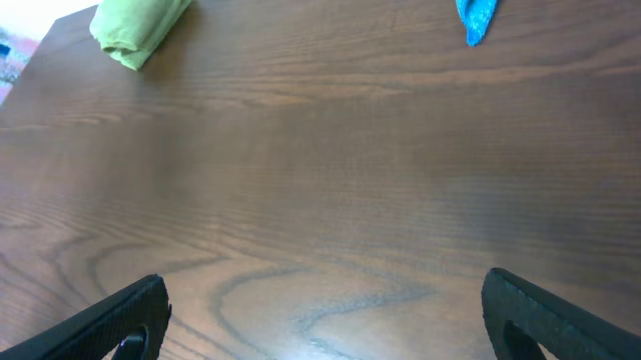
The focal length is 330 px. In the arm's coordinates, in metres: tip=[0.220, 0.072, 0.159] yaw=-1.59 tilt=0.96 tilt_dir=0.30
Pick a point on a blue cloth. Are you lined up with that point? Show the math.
Blue cloth: at (479, 24)
Spot straight below the gripper: (412, 322)
Error right in the picture ≈ 0.092 m
Error up in the picture ≈ 0.247 m
Picture right, in the arm's axes = (cos(yaw), sin(yaw)) = (cos(-1.59), sin(-1.59)) = (-0.019, -1.000)
Picture up, in the arm's axes = (-sin(yaw), cos(yaw)) = (1.000, -0.019)
Move = error right × picture right + error up × picture up = 0.092 × (-0.019, -1.000) + 0.247 × (1.000, -0.019) = (0.245, -0.097) m
New position = tip + move = (0.220, 0.072) + (0.245, -0.097) = (0.465, -0.025) m
Distance to move = √(0.245² + (-0.097)²) = 0.264 m
Lined up (within 0.02 m)? 0.264 ≥ 0.02, so no
